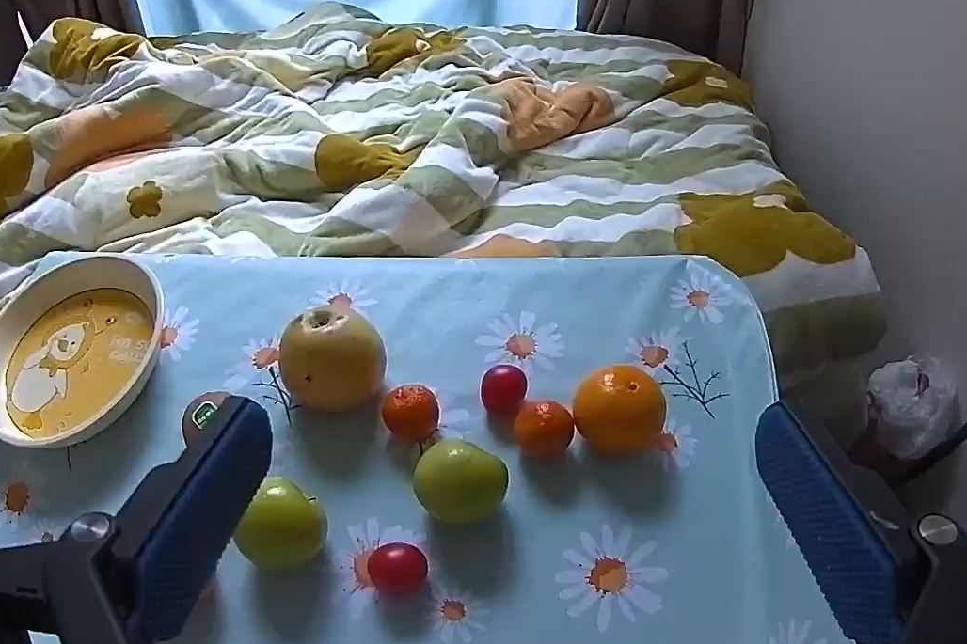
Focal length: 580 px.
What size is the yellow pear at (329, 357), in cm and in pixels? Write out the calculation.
Physical size ≈ 7.3 cm
Endpoints: (308, 308), (352, 411)
Size in the image = √((352 - 308)² + (411 - 308)²) = 112 px
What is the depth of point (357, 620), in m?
0.26
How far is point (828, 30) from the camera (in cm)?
94.7
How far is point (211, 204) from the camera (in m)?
0.81
